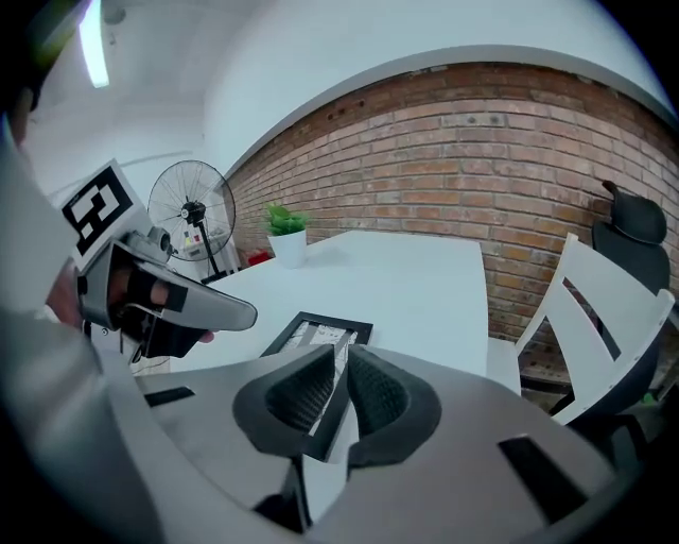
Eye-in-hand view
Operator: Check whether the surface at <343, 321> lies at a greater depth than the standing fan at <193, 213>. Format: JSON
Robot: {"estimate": false}
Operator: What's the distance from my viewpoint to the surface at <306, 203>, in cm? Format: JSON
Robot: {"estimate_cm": 101.8}
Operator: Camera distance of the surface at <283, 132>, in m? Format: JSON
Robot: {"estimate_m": 0.892}
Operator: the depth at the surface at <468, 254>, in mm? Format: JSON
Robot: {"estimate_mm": 398}
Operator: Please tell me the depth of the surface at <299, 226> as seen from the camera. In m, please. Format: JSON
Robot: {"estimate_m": 0.414}
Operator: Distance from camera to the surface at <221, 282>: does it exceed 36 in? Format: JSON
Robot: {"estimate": false}
